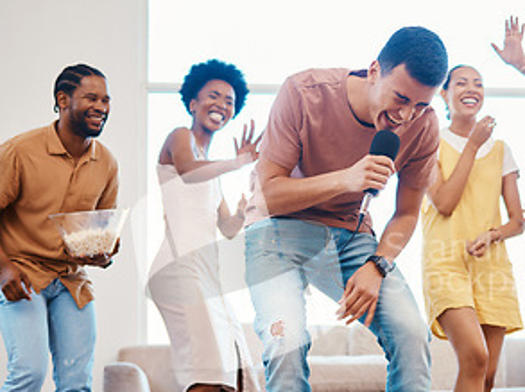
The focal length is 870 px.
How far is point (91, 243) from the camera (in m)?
2.617
